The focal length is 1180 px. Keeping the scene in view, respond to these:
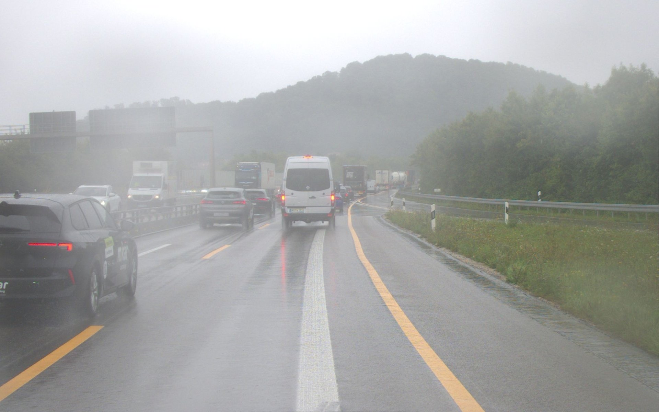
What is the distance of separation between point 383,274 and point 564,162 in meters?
58.4

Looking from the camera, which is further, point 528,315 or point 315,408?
point 528,315

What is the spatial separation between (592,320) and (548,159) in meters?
65.5

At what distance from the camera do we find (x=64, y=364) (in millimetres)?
10099

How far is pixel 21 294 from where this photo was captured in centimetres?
1218

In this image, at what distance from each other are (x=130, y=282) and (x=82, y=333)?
2.38ft

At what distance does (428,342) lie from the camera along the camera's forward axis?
11814 millimetres

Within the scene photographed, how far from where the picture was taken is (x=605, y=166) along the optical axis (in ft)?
216

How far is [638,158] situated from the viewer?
209 feet

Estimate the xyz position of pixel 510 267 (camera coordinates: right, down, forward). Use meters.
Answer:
(3.39, 1.22, 21.83)

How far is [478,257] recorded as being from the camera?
2590 centimetres

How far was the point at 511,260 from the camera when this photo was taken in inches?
884

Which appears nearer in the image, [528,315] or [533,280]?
[528,315]

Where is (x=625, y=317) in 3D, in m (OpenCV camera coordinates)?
(3.40, 1.32, 13.43)

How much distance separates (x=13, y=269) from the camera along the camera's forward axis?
480 inches

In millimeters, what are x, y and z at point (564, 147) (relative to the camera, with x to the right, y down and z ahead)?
(15657, -3537, 77611)

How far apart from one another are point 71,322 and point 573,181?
210ft

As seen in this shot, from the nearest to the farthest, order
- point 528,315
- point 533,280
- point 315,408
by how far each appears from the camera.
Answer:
1. point 315,408
2. point 528,315
3. point 533,280

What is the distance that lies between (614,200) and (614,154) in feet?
8.28

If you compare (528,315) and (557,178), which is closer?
(528,315)

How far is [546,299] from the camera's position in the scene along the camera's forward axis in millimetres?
16363

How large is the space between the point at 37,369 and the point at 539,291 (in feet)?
32.5

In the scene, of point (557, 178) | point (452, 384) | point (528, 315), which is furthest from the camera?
point (557, 178)
